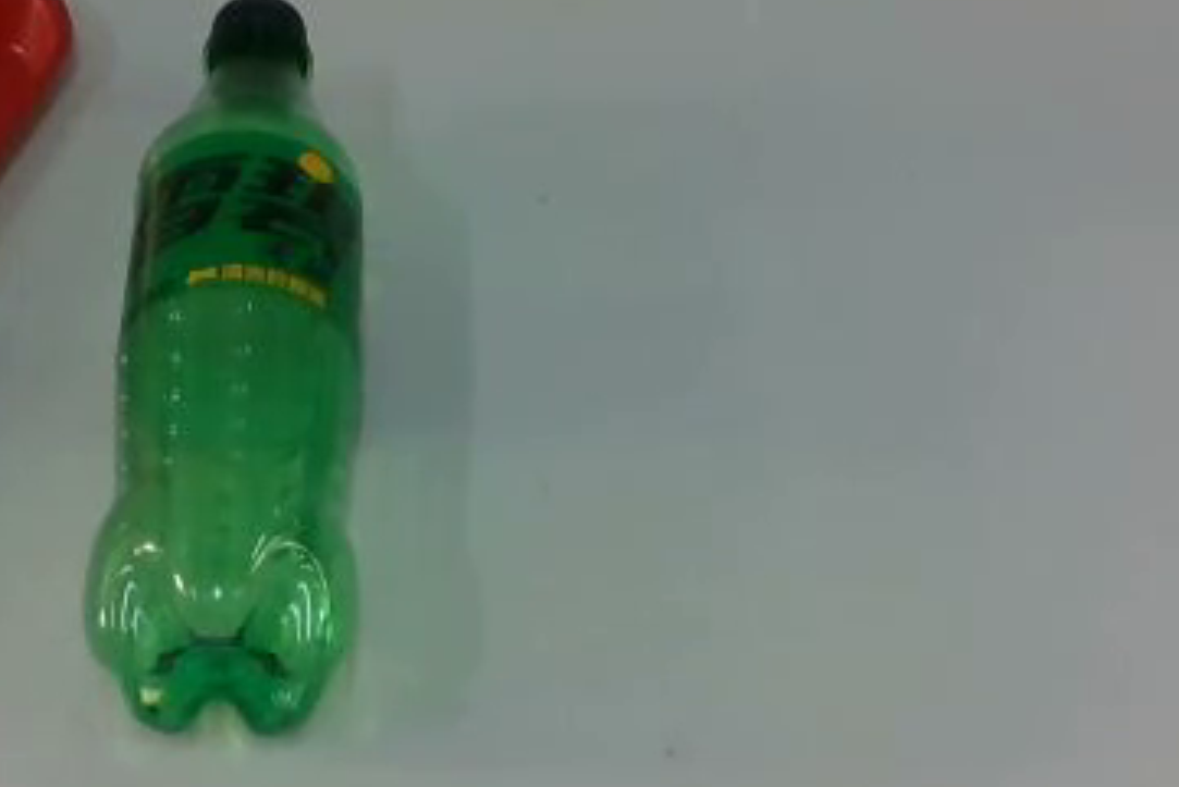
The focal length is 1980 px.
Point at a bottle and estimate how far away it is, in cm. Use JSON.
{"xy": [220, 579], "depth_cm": 44.1}
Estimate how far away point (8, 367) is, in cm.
55.1
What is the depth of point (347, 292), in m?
0.508
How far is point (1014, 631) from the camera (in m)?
0.481
